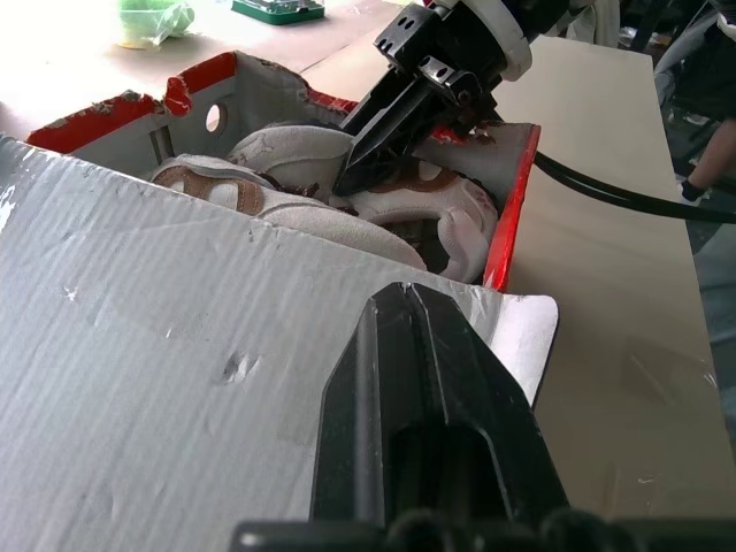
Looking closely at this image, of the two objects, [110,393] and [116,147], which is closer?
[110,393]

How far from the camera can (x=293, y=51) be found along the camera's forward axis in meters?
0.490

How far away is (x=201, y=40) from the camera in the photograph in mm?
488

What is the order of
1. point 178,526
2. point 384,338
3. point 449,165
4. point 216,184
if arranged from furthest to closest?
point 449,165 → point 216,184 → point 178,526 → point 384,338

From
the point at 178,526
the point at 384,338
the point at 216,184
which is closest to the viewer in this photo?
the point at 384,338

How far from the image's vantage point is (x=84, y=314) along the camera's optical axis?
112mm

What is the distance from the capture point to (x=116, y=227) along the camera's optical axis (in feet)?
0.403

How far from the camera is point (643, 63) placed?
2.086ft

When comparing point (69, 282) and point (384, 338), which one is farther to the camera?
point (69, 282)

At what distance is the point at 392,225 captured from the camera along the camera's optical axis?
0.207 meters

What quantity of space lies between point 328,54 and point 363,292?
45.7cm

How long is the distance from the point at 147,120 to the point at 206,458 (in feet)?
0.493

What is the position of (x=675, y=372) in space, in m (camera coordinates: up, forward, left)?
(-0.048, 0.230, -0.157)

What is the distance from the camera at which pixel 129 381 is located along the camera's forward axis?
0.105 m

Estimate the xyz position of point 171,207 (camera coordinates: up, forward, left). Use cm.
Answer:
(2.0, 12.5, 5.4)

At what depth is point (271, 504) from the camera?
0.312 ft

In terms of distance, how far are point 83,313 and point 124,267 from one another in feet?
0.049

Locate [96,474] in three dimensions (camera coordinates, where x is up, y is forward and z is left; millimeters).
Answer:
(-42, 97, 59)

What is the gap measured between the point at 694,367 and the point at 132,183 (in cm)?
26.9

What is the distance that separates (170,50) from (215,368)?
46.4cm

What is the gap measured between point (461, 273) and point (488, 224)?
28 millimetres

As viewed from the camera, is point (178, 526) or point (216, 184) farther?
point (216, 184)

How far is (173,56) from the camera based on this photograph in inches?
17.53
